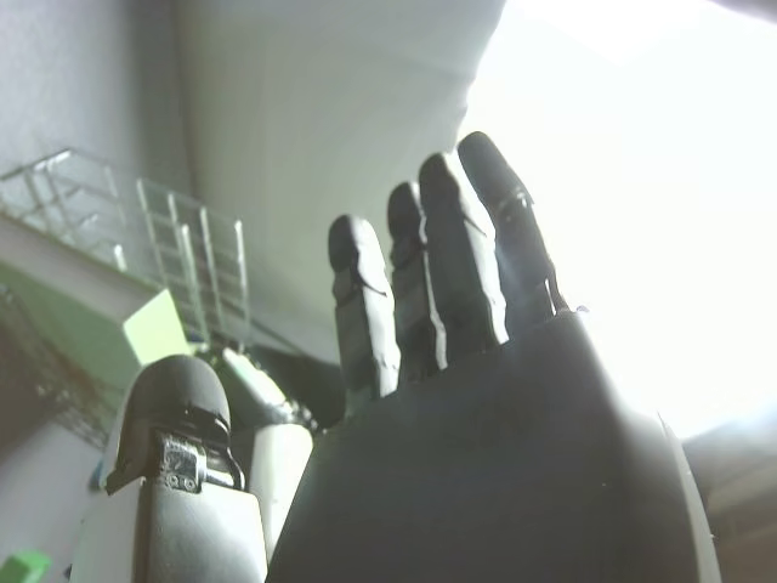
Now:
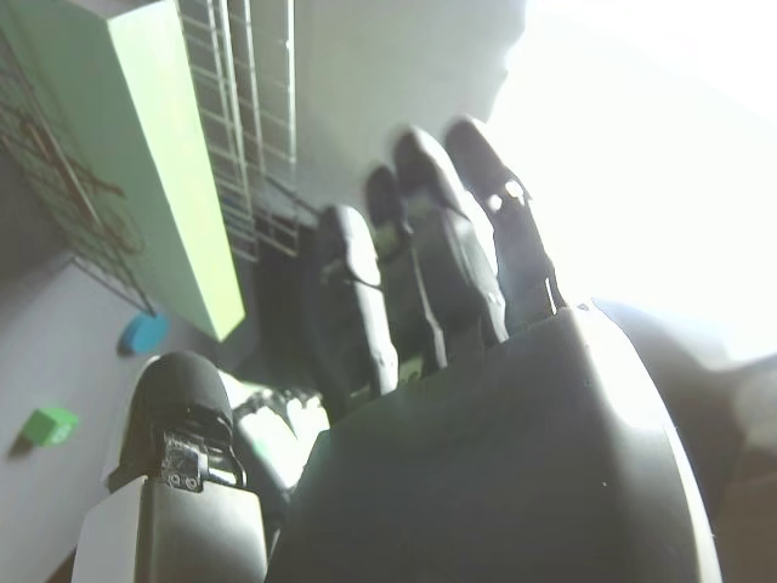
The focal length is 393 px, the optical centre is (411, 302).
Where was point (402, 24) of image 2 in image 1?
[342, 206]
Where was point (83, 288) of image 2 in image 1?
[63, 439]
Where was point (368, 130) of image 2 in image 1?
[322, 278]
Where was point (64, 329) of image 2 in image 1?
[44, 478]
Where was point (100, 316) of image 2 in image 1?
[77, 460]
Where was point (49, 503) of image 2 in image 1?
out of view
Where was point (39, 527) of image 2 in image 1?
out of view
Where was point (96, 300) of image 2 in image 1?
[75, 447]
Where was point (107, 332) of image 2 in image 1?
[83, 473]
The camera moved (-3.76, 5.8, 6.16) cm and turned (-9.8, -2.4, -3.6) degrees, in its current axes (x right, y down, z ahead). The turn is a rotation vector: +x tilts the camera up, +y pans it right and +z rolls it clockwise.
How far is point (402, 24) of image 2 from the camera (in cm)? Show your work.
Match in image 1: (342, 206)
Lens distortion: small
Without the rotation = (342, 206) rotated by (9.8, 2.4, 3.6) degrees = (364, 128)
Disparity in y = 128 − 24 = 104 px
Pixels from centre = 128 − 302 = -174 px
Depth = (focal length × move down − pixels from centre × move ahead) / disparity = (393 × 5.8 − (-174) × 6.16) / 104 = (2279.4 − (-1071.84)) / 104 = 3351.24 / 104 = 32.2 cm
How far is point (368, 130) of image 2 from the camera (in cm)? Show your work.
Match in image 1: (322, 278)
Lens distortion: small
Without the rotation = (322, 278) rotated by (9.8, 2.4, 3.6) degrees = (341, 204)
Disparity in y = 204 − 130 = 74 px
Pixels from centre = 204 − 302 = -98 px
Depth = (focal length × move down − pixels from centre × move ahead) / disparity = (393 × 5.8 − (-98) × 6.16) / 74 = (2279.4 − (-603.68)) / 74 = 2883.08 / 74 = 39.0 cm
